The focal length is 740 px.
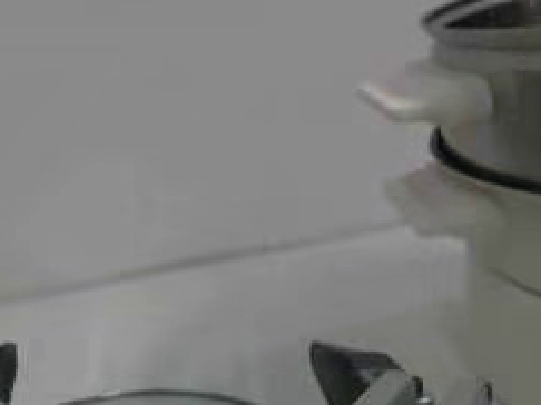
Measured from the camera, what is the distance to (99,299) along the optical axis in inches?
27.26

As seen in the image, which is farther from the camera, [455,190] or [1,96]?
[1,96]

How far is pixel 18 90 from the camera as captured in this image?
0.669 metres

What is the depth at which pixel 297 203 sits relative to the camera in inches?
28.91

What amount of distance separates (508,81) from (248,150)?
386 millimetres

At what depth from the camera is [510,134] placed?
1.171 feet

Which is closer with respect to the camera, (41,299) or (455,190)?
(455,190)

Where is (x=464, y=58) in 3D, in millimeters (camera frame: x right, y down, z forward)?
(89, -68, 372)

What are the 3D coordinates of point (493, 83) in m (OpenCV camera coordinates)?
(0.097, -0.054, 0.356)

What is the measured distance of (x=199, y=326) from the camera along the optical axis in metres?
0.609

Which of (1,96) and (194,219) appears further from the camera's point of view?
(194,219)

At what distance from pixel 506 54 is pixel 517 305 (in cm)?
12.4

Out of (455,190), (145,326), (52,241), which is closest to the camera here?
(455,190)

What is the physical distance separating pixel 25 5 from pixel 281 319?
364mm

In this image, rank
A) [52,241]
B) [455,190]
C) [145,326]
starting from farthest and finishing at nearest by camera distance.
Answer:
1. [52,241]
2. [145,326]
3. [455,190]

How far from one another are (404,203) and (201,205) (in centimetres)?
34.0

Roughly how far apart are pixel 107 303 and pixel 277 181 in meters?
0.200

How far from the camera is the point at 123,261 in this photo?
0.728 meters

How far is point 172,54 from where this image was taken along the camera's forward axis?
0.680m

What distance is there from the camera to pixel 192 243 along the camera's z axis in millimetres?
732

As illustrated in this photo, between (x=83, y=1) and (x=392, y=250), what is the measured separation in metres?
0.360

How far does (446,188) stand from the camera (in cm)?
39.9

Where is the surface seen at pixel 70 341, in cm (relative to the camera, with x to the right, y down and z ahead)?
(-17.3, 12.1, 61.7)
